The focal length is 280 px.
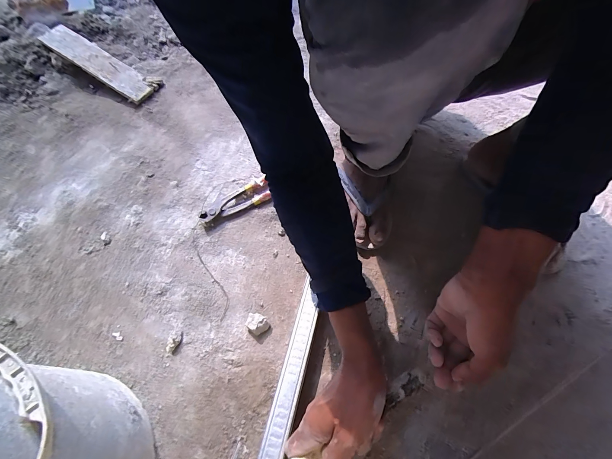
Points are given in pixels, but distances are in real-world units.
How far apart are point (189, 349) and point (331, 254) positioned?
10.53 inches

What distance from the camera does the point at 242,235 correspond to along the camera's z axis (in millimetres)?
509

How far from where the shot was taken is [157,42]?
2.418ft

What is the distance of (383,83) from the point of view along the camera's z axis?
0.185 meters

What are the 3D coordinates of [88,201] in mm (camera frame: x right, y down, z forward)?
(-420, -54, 538)

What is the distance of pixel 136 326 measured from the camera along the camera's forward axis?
44.0cm

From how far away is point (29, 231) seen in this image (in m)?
0.513

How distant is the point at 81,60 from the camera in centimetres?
64.0

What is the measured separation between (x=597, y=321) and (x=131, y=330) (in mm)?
705

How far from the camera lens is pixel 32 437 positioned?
0.718 ft

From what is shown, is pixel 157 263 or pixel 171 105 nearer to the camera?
pixel 157 263

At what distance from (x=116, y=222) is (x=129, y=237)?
0.153 feet

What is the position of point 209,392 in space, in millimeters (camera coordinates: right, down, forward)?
(-135, 228, 395)

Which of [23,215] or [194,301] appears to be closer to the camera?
[194,301]

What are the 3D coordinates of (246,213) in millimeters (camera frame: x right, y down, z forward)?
(-112, -30, 526)

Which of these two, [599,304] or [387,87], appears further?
[599,304]

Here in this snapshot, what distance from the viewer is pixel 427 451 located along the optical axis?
1.167 ft

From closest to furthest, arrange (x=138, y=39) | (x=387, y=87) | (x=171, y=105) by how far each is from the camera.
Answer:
(x=387, y=87) → (x=171, y=105) → (x=138, y=39)

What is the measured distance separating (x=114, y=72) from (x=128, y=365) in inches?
25.25

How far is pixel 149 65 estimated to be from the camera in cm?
71.1

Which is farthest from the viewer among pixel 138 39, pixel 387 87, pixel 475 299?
pixel 138 39

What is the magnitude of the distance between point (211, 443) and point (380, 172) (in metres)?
0.449

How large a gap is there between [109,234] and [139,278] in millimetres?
115
